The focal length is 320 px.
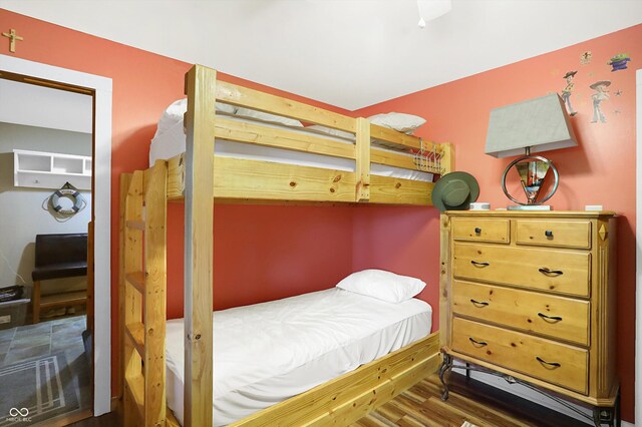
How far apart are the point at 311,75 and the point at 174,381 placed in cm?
225

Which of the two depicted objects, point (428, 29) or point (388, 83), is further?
point (388, 83)

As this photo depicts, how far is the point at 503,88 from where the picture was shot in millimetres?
2303

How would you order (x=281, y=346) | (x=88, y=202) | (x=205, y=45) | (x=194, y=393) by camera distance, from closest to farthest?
(x=194, y=393), (x=281, y=346), (x=205, y=45), (x=88, y=202)

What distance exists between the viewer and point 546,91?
83.4 inches

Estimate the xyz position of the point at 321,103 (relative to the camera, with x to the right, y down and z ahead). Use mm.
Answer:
(5, -1091, 3150)

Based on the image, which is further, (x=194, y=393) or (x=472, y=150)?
(x=472, y=150)

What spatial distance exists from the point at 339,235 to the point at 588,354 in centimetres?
213

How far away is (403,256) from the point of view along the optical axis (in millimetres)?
2910

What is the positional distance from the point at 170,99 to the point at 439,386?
9.16ft

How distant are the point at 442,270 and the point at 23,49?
116 inches

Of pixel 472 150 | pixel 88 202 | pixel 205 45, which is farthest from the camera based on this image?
pixel 88 202

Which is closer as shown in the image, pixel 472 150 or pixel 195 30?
pixel 195 30

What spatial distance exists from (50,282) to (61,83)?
322 centimetres

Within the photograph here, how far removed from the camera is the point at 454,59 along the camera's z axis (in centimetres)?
223

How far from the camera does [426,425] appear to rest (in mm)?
1848

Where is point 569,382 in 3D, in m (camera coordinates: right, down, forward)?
(1.27, 0.87, 1.63)

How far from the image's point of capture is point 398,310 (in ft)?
7.84

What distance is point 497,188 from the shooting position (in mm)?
2344

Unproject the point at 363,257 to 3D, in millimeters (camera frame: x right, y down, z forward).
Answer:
(442, 453, 3291)

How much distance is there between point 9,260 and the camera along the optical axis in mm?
3703

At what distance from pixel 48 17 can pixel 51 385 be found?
242 cm

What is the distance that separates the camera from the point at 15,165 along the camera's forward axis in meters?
3.69
